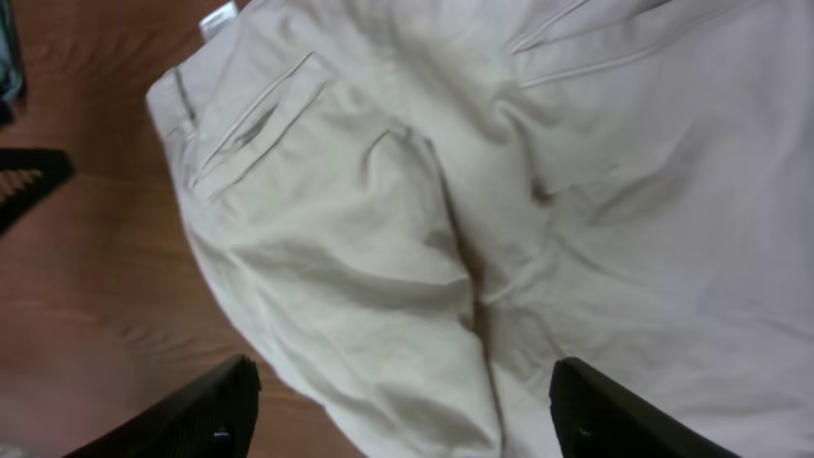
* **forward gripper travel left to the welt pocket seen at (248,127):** 259 millimetres
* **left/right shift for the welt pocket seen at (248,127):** Left: 125 millimetres
